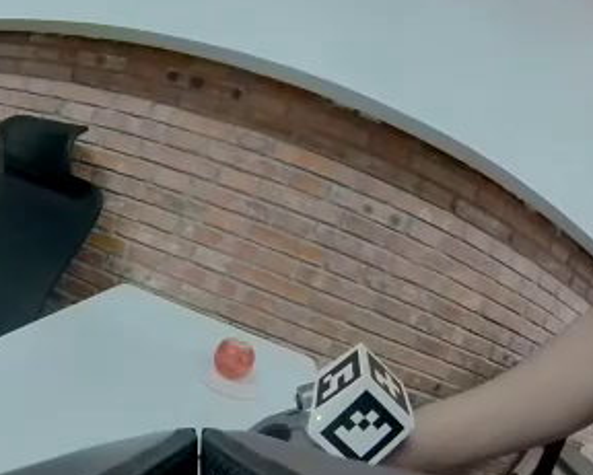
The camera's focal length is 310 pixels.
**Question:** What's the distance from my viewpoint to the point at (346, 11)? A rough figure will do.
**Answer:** 28 inches.

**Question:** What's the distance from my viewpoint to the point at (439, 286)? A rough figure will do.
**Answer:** 37 inches.

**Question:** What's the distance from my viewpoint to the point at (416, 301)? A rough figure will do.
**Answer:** 37 inches.

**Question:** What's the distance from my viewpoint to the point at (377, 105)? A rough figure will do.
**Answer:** 30 inches.

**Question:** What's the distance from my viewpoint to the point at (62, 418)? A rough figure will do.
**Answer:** 11 inches.

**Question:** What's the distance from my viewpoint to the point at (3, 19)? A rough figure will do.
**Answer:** 23 inches.

